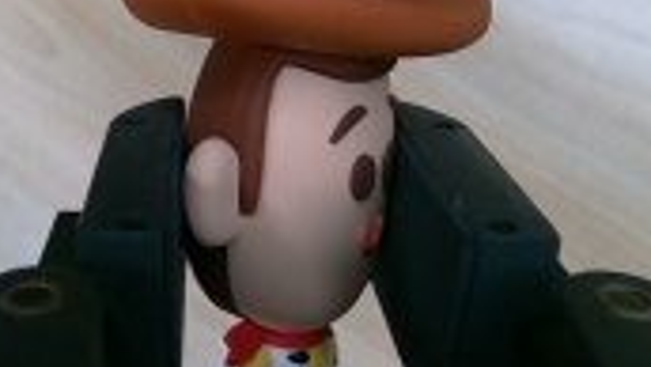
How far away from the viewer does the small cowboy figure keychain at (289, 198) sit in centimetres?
Maybe 9.0 cm.

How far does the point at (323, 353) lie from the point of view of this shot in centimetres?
Maybe 9.9 cm.

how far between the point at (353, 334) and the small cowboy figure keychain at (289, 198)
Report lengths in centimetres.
It's about 20.3 cm.

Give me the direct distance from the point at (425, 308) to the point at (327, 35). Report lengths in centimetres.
Looks like 3.0 cm.

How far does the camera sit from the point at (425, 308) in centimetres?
Looks like 8.8 cm.

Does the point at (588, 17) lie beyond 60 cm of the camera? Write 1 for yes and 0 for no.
0

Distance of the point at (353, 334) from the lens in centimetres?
The point at (353, 334) sits about 28.6 cm away.

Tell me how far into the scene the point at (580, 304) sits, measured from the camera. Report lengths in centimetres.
Roughly 7.7 cm from the viewpoint.

